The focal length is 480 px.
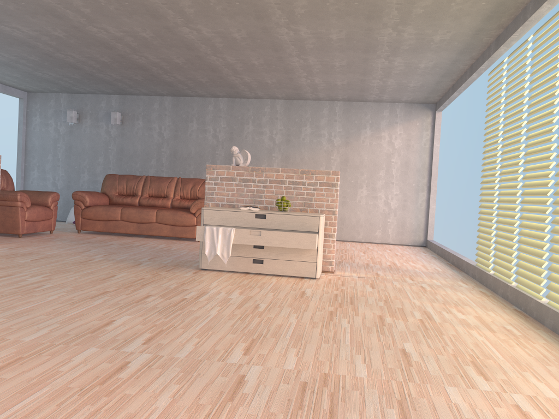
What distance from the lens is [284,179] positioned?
5033mm

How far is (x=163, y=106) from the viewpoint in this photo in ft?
29.6

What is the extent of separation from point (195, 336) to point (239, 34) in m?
3.63

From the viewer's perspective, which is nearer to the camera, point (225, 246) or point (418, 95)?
point (225, 246)

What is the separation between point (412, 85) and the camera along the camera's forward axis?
7050mm

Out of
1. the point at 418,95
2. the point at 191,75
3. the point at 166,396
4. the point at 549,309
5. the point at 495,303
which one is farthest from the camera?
the point at 418,95

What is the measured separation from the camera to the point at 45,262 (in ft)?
15.4

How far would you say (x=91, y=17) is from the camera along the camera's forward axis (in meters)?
4.93

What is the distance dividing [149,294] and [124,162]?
6.11 m

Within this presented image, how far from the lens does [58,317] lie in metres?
2.82

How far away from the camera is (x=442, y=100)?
7.64 m

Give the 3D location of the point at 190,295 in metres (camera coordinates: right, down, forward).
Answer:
(-0.66, 0.64, 3.60)

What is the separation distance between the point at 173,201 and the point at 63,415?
6.33m

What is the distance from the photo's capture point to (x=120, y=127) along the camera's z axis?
9138 millimetres

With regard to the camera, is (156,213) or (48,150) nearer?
(156,213)

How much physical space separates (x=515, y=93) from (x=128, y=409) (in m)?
4.03

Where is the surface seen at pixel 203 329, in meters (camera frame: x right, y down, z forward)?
(-0.43, 0.68, 2.74)

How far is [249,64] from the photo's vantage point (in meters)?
6.38

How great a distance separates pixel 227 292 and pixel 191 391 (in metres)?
1.89

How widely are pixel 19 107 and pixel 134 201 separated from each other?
3.50m

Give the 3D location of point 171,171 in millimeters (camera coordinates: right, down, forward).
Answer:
(-2018, -717, 9015)

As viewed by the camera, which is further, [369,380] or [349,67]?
[349,67]

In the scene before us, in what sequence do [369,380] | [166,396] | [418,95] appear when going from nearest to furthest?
[166,396], [369,380], [418,95]
